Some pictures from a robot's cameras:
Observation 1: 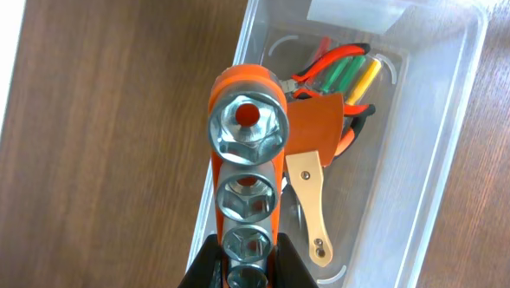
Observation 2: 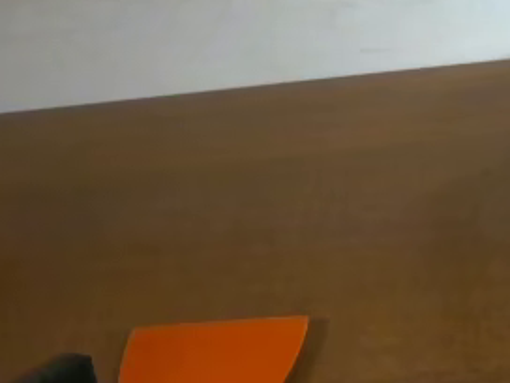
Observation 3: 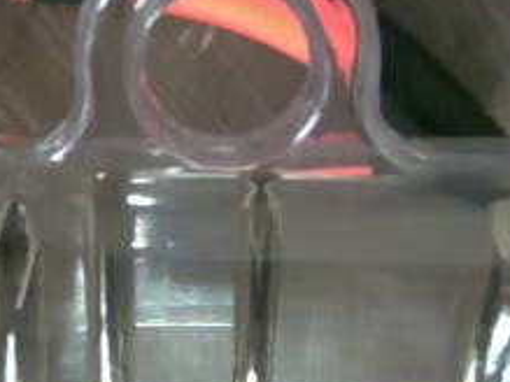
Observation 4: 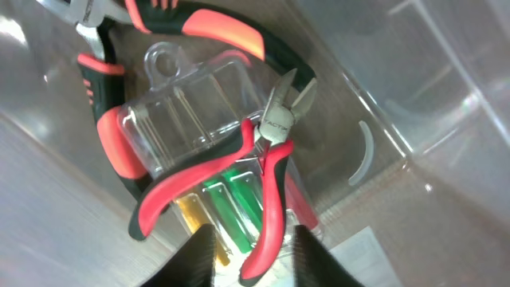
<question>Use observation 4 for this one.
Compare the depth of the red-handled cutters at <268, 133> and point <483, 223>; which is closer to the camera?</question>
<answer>the red-handled cutters at <268, 133></answer>
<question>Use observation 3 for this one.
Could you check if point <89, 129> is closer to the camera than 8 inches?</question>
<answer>yes</answer>
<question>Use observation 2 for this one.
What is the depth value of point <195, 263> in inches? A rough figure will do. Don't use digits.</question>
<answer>sixteen inches</answer>
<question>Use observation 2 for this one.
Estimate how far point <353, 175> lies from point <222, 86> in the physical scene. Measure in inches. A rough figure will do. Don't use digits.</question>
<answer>nine inches</answer>
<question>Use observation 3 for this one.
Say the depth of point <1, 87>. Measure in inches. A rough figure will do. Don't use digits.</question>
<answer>five inches</answer>
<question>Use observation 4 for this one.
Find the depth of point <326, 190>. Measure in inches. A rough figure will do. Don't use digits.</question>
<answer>six inches</answer>
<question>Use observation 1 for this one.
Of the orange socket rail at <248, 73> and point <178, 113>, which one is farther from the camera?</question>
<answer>point <178, 113></answer>
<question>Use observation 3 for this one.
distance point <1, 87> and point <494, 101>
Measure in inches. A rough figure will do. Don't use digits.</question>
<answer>three inches</answer>
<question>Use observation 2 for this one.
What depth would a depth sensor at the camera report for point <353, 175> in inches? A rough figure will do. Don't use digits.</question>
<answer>eighteen inches</answer>
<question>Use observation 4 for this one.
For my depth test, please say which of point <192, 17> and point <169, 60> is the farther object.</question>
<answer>point <169, 60></answer>
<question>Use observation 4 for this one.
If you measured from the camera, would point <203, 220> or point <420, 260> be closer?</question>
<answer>point <203, 220></answer>
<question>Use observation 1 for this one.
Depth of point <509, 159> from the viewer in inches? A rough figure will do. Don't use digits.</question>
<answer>twelve inches</answer>
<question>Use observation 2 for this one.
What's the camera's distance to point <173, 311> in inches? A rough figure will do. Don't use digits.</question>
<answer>fifteen inches</answer>
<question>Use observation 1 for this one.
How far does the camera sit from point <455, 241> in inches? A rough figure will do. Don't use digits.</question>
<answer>thirteen inches</answer>
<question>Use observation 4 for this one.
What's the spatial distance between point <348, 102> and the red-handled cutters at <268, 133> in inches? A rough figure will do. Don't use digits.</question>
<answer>two inches</answer>
